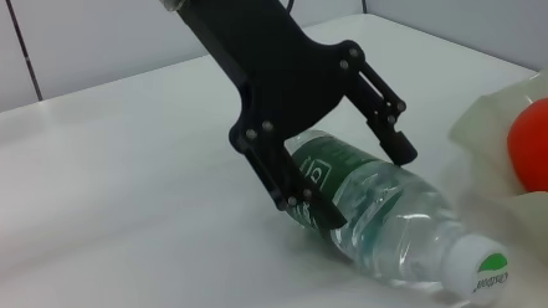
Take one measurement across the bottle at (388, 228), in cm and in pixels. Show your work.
Physical size ≈ 6.1 cm
Endpoints: (367, 273), (415, 175)
Apparent size = √((415 - 367)² + (273 - 175)²) = 109 px
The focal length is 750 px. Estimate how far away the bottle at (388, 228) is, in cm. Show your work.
Distance = focal length · physical size / apparent size = 750 · 6.1 / 109 = 42.0 cm
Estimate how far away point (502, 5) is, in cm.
70.5
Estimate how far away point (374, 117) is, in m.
0.439
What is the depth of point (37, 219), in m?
0.562
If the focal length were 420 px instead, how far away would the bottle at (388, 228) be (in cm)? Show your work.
Distance = focal length · physical size / apparent size = 420 · 6.1 / 109 = 23.5 cm
